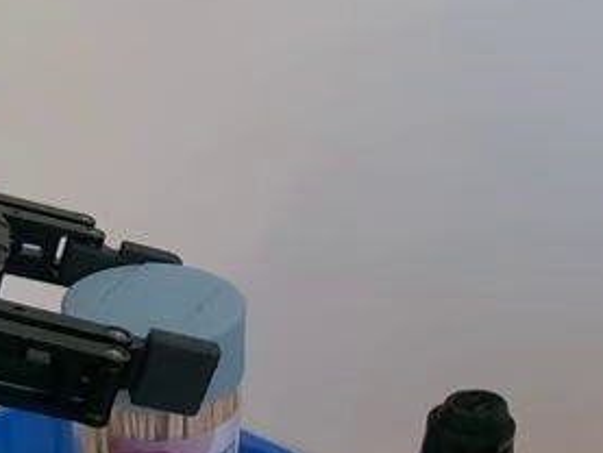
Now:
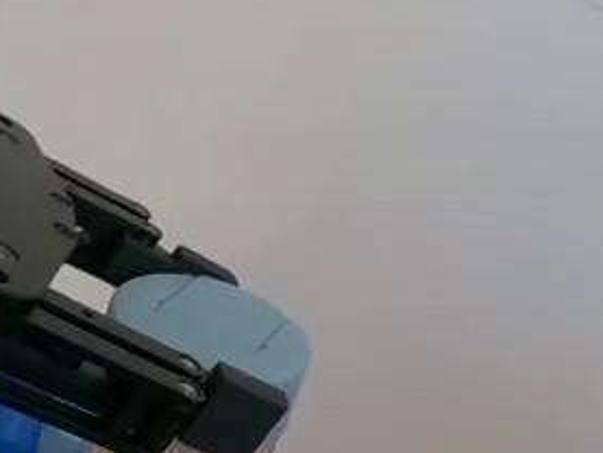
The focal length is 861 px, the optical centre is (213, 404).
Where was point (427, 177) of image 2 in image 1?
[405, 132]
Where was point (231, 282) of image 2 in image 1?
[174, 262]
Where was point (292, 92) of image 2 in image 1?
[263, 84]
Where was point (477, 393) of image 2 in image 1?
[500, 327]
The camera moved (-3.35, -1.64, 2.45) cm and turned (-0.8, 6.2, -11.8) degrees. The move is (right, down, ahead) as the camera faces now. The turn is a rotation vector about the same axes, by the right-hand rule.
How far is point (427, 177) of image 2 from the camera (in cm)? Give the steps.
Match in image 1: (405, 132)
Lens distortion: small
Corrected for the turn = (405, 132) rotated by (0.8, -6.2, 11.8) degrees = (362, 160)
Parallax in x = 362 - 427 = -65 px
Pixels from centre = 362 - 213 = 149 px
Depth = (focal length * move right - pixels from centre * move ahead) / parallax = (861 * (-3.35) - 149 * 2.45) / (-65) = (-2884.35 - 365.05) / (-65) = -3249.4 / (-65) = 50.0 cm
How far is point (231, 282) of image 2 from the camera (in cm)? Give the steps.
Match in image 1: (174, 262)
Lens distortion: small
Corrected for the turn = (174, 262) rotated by (0.8, -6.2, 11.8) degrees = (112, 234)
Parallax in x = 112 - 231 = -119 px
Pixels from centre = 112 - 213 = -101 px
Depth = (focal length * move right - pixels from centre * move ahead) / parallax = (861 * (-3.35) - (-101) * 2.45) / (-119) = (-2884.35 - (-247.45)) / (-119) = -2636.9 / (-119) = 22.2 cm
